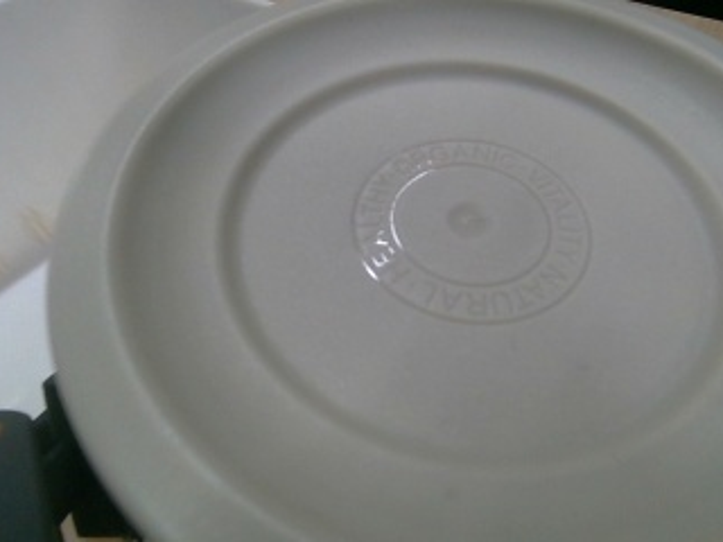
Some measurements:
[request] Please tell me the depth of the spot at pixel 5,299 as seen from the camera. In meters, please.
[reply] The spot at pixel 5,299 appears at a camera distance of 0.218 m.
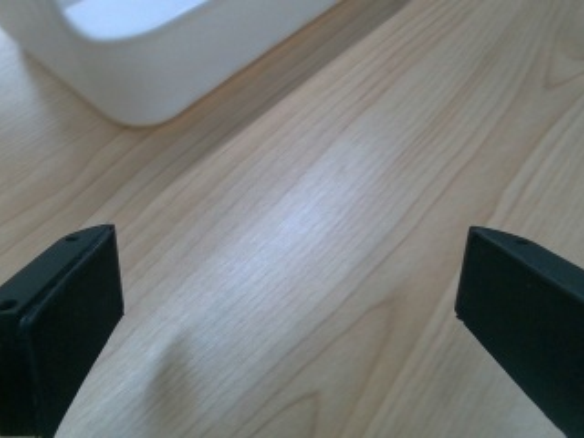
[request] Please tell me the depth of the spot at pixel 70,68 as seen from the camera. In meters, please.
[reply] The spot at pixel 70,68 appears at a camera distance of 0.152 m.
